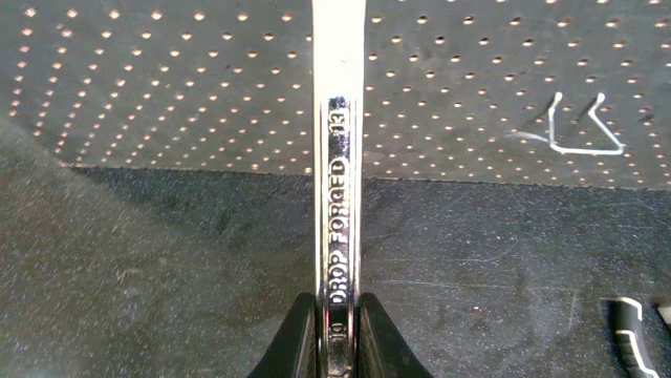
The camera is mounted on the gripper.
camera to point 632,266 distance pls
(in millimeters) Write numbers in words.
two hundred ninety millimetres

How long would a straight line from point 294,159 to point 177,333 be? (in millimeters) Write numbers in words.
one hundred seventy-nine millimetres

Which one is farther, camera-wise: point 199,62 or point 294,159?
point 294,159

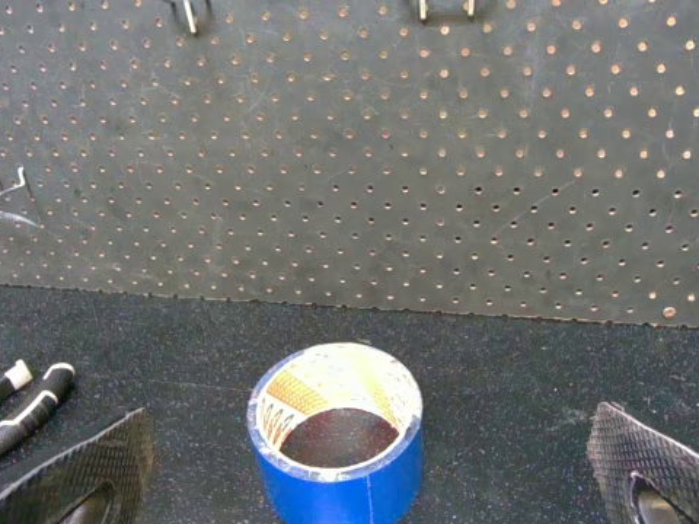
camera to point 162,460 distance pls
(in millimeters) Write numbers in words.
two hundred eighty-one millimetres

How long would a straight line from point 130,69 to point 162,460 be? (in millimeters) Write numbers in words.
two hundred seventy millimetres

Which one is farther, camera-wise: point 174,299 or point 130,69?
point 174,299

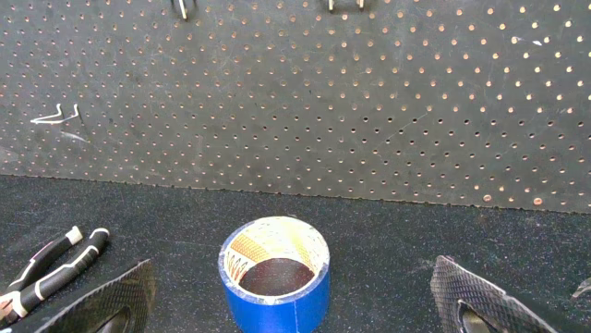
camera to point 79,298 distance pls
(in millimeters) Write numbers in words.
seventy millimetres

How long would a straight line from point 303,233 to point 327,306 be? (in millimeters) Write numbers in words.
sixty-four millimetres

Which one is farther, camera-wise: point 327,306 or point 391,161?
point 391,161

